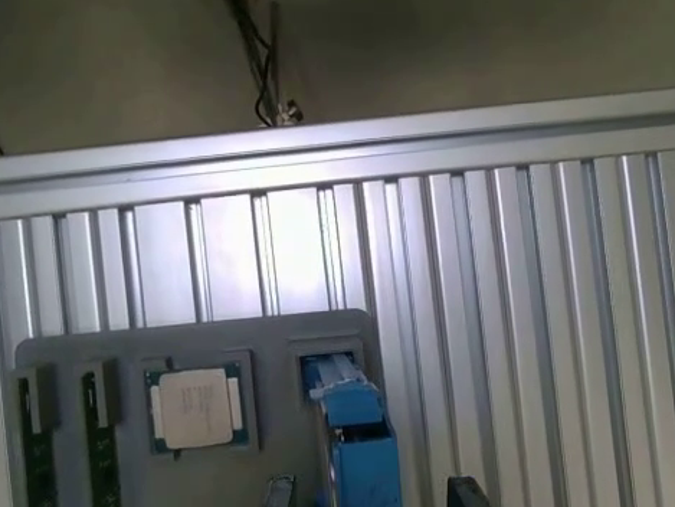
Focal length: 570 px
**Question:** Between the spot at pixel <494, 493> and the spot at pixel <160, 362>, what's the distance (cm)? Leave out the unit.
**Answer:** 20.8

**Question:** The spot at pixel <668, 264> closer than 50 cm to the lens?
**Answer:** yep

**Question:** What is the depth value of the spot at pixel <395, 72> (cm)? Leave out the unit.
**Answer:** 120.4

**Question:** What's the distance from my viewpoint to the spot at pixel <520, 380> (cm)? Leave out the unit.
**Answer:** 33.5

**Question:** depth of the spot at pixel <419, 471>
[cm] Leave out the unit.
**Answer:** 32.9

